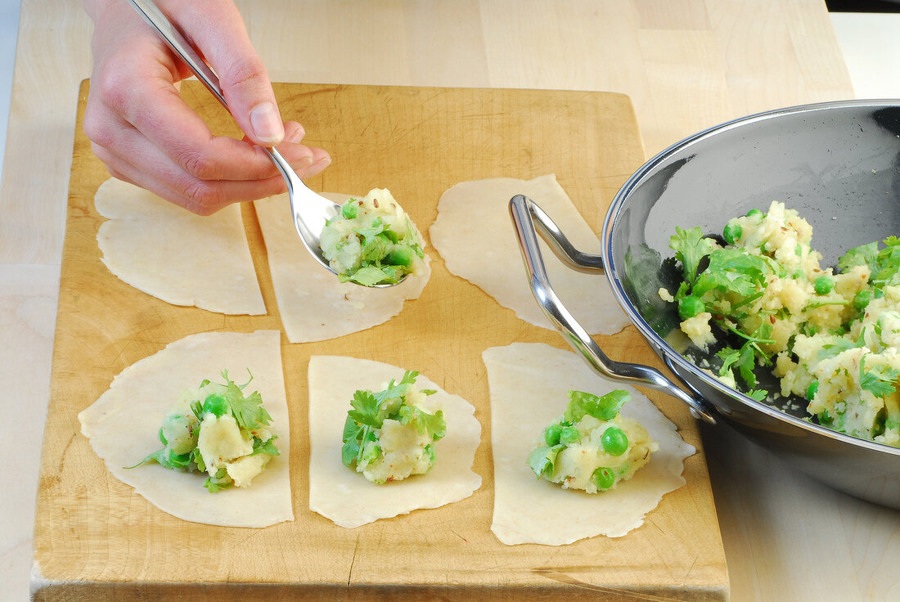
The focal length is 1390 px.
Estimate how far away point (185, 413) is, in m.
0.614
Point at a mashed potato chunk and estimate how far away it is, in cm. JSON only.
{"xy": [592, 445], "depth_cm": 61.8}
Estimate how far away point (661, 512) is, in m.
0.622
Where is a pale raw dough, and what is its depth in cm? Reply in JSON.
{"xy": [158, 395], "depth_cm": 65.5}
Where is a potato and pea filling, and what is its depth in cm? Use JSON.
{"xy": [216, 434], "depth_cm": 60.7}
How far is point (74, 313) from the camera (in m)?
0.692
